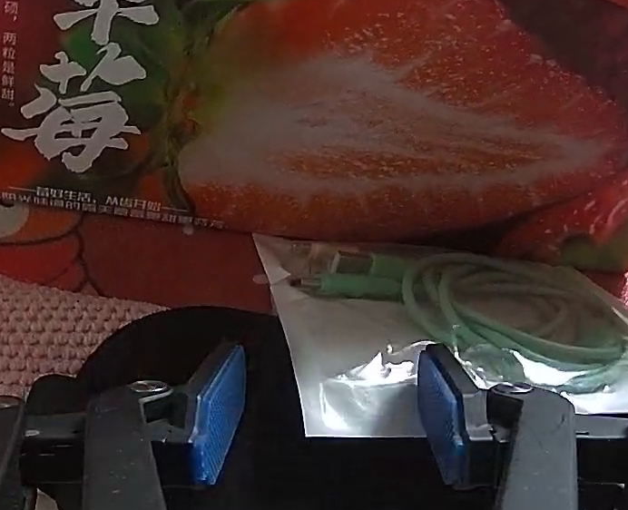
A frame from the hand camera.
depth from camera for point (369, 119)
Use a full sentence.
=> From where the picture was taken, point (369, 119) is about 201 mm away.
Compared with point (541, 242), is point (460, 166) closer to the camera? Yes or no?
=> yes
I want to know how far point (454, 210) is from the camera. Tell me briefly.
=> Point (454, 210) has a depth from the camera of 239 mm.
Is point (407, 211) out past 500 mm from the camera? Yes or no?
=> no
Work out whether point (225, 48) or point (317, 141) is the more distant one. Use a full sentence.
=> In terms of distance to the camera, between point (225, 48) and point (317, 141) the larger belongs to point (317, 141).
